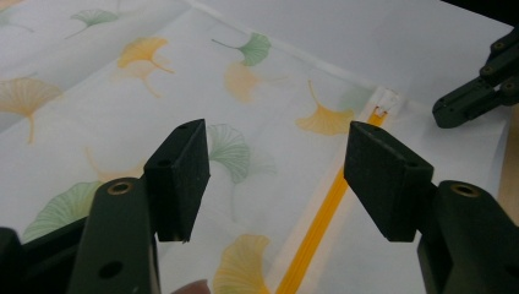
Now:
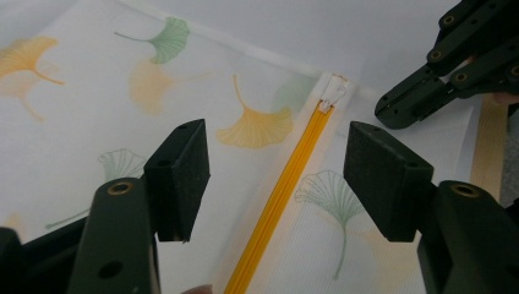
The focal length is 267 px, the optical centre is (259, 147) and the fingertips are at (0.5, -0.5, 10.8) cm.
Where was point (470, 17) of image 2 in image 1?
[517, 44]
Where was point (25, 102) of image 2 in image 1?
[146, 83]
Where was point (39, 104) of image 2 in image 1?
[157, 85]
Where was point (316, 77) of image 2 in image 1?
[372, 89]
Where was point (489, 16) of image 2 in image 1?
out of view
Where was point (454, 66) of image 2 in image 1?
[503, 79]
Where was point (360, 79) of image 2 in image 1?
[408, 94]
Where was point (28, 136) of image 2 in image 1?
[150, 107]
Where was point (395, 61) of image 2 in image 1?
[437, 84]
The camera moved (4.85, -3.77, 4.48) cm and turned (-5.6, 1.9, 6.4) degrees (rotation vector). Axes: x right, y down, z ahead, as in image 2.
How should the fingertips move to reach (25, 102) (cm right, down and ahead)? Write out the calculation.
In image 1: (146, 83)
Lens distortion: small
With the camera's turn undone = (146, 83) rotated by (5.6, -1.9, -6.4) degrees = (124, 68)
Disparity in x = 124 - 25 = 99 px
Pixels from centre = 124 - 259 = -135 px
Depth = (focal length × move right - pixels from centre × move ahead) / disparity = (267 × 4.85 - (-135) × 4.48) / 99 = (1294.95 - (-604.8)) / 99 = 1899.75 / 99 = 19.2 cm
Right of the camera ≈ -17.1 cm
Down from the camera ≈ -3.3 cm
From the fingertips = (right, down, depth) - fingertips = (-17.1, -3.3, 19.2) - (0.5, -0.5, 10.8) = (-17.6, -2.8, 8.4) cm
Between the fingers? no
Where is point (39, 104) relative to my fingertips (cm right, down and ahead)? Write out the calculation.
In image 1: (157, 85)
Lens distortion: small
With the camera's turn undone = (157, 85) rotated by (5.6, -1.9, -6.4) degrees = (136, 69)
Disparity in x = 136 - 39 = 97 px
Pixels from centre = 136 - 259 = -123 px
Depth = (focal length × move right - pixels from centre × move ahead) / disparity = (267 × 4.85 - (-123) × 4.48) / 97 = (1294.95 - (-551.04)) / 97 = 1845.99 / 97 = 19.0 cm
Right of the camera ≈ -15.9 cm
Down from the camera ≈ -3.1 cm
From the fingertips = (right, down, depth) - fingertips = (-15.9, -3.1, 19.0) - (0.5, -0.5, 10.8) = (-16.4, -2.6, 8.2) cm
Between the fingers? no
